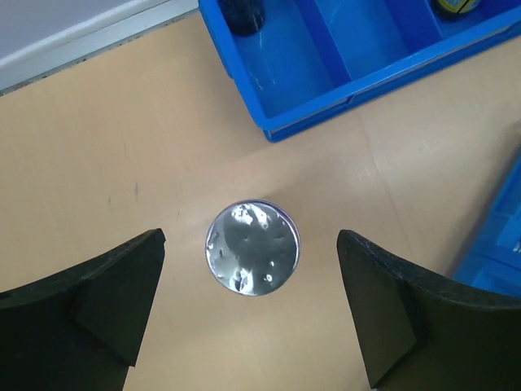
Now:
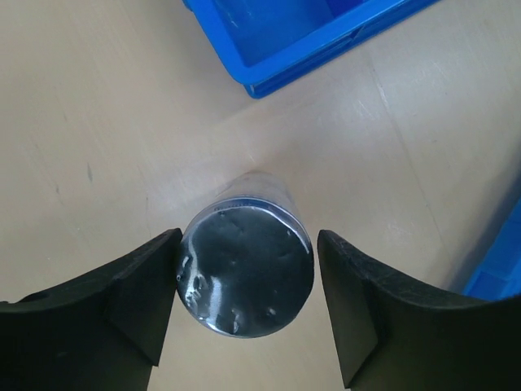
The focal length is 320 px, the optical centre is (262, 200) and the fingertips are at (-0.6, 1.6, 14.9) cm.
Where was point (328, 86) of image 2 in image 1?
[327, 138]
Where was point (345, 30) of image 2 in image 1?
[342, 96]
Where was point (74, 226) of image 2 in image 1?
[118, 230]
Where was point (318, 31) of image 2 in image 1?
[322, 96]
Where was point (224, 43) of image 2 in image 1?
[252, 101]
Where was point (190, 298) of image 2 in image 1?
[215, 262]
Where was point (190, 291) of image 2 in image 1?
[215, 257]
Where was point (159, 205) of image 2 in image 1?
[187, 220]
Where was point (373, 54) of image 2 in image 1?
[363, 117]
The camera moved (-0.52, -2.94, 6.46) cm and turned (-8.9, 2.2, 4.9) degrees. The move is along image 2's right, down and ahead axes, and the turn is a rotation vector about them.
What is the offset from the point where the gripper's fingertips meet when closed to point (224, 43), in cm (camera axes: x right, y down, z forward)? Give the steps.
Same point in image 1: (252, 101)
Lens distortion: small
Corrected for the turn = (252, 101) rotated by (8.9, -2.2, -4.9) degrees = (227, 45)
Disparity in x = 227 - 224 = 3 px, too small to triangulate
Estimated depth ≈ 17.6 cm
Right of the camera = (x - centre x) * depth / focal length = (224 - 262) * 17.6 / 320 = -2.1 cm
Down from the camera = (y - centre y) * depth / focal length = (43 - 200) * 17.6 / 320 = -8.6 cm
Offset = (right, down, depth) - fingertips = (-2.1, -8.6, 17.6) - (-0.6, 1.6, 14.9) = (-1.5, -10.2, 2.7) cm
Between the fingers? no
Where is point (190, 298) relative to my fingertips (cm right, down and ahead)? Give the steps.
Same point in image 1: (215, 262)
Lens distortion: small
Corrected for the turn = (215, 262) rotated by (8.9, -2.2, -4.9) degrees = (207, 216)
Disparity in y = 216 - 298 = -82 px
Pixels from centre = 216 - 200 = 16 px
Depth = (focal length * move down - pixels from centre * move ahead) / disparity = (320 * (-2.94) - 16 * 6.46) / (-82) = (-940.8 - 103.36) / (-82) = -1044.16 / (-82) = 12.7 cm
Right of the camera = (x - centre x) * depth / focal length = (190 - 262) * 12.7 / 320 = -2.9 cm
Down from the camera = (y - centre y) * depth / focal length = (298 - 200) * 12.7 / 320 = 3.9 cm
Offset = (right, down, depth) - fingertips = (-2.9, 3.9, 12.7) - (-0.6, 1.6, 14.9) = (-2.3, 2.3, -2.2) cm
Between the fingers? maybe
